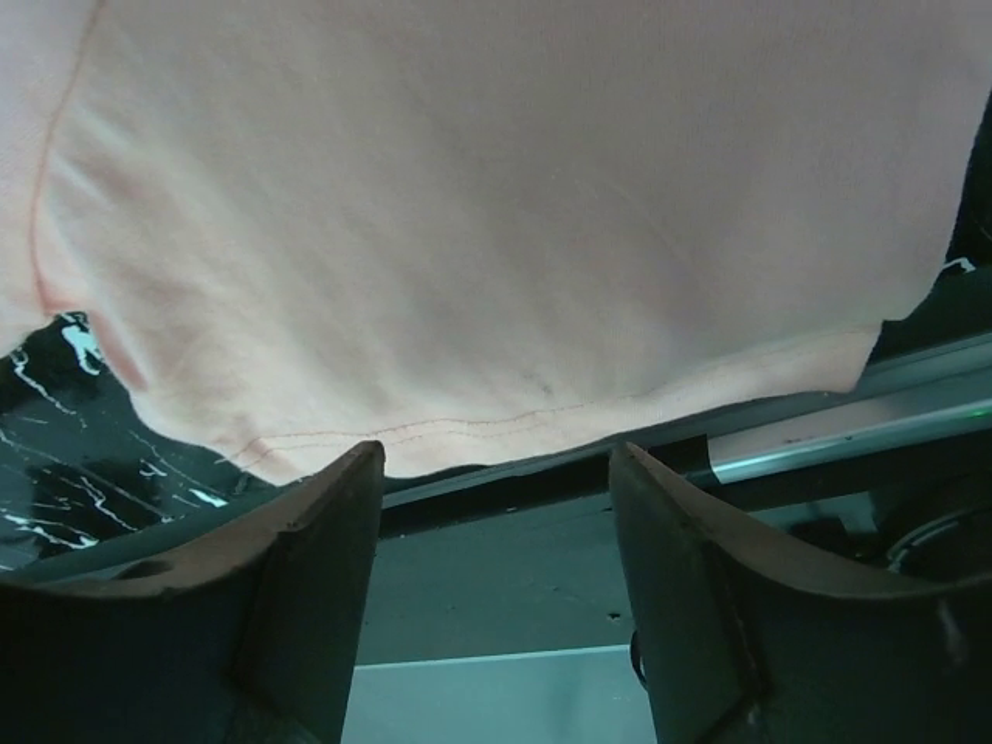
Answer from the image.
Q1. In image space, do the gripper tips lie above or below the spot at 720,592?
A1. Above.

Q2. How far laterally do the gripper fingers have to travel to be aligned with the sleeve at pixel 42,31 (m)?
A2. Left by 0.074 m.

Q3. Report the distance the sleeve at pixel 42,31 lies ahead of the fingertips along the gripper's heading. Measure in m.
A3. 0.027 m.

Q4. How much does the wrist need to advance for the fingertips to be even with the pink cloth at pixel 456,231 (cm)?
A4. 2.1 cm.

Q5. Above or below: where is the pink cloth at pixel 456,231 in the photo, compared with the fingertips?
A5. Above.

